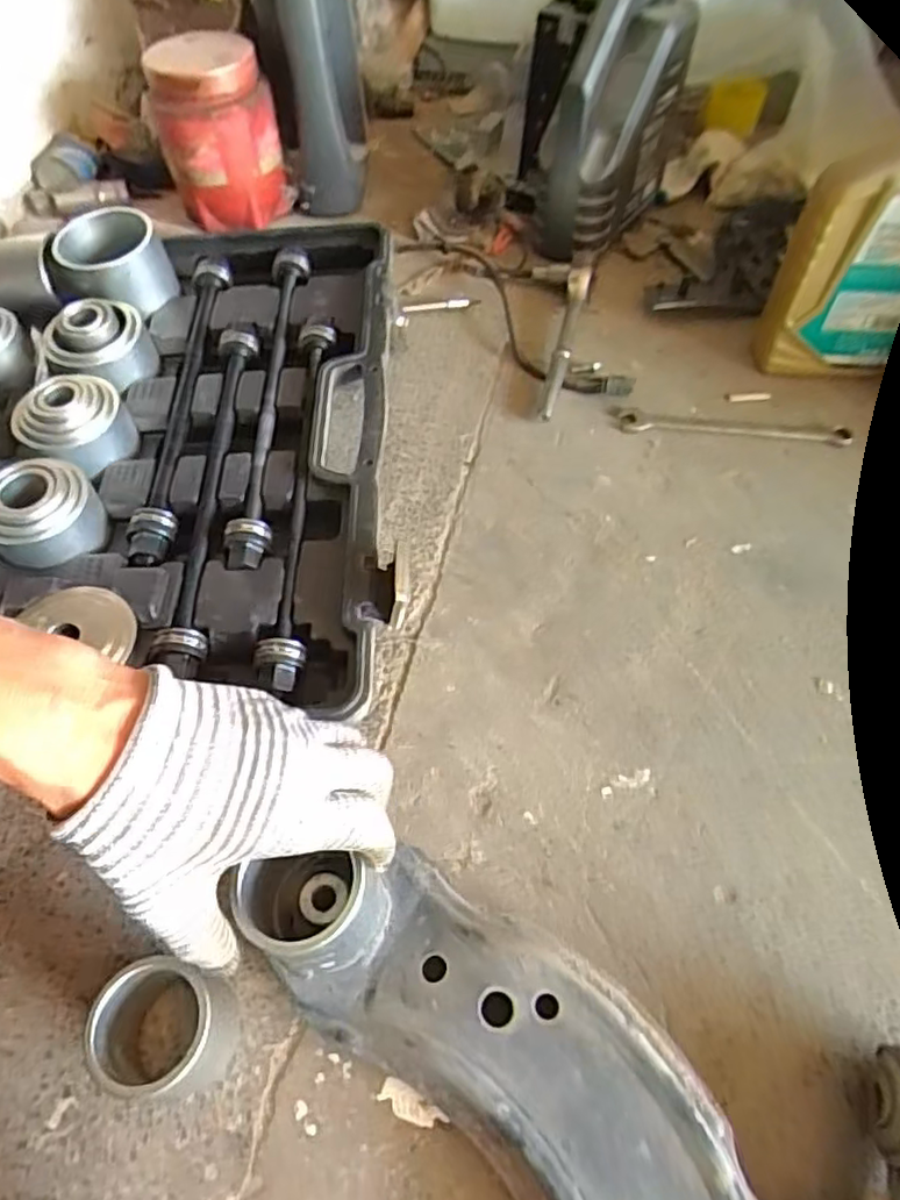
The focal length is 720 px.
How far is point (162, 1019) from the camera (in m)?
0.328
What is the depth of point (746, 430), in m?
0.608
